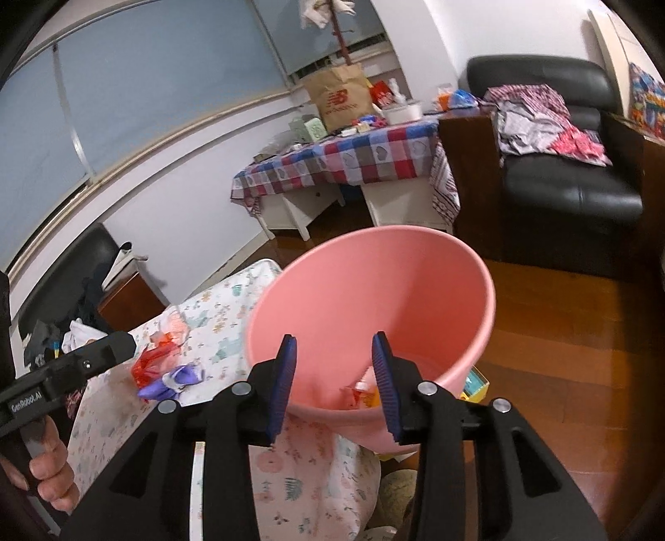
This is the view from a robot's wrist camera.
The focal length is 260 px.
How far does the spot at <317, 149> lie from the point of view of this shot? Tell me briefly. About 102.1 cm from the camera.
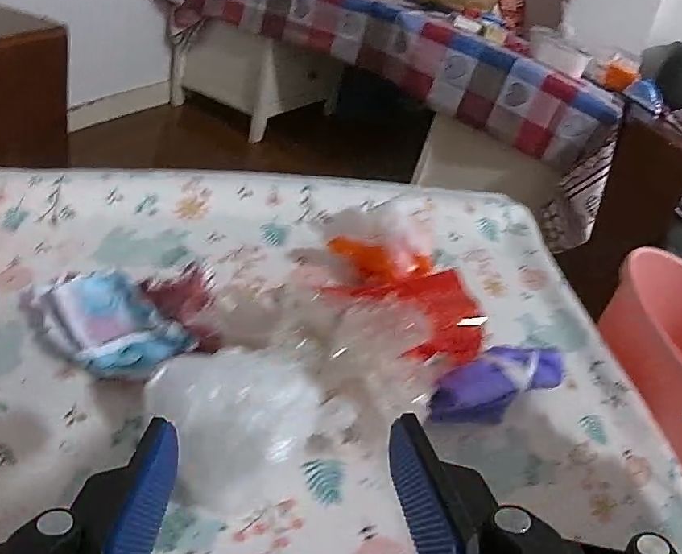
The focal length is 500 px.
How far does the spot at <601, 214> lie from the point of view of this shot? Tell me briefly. About 97.2 cm from the camera.
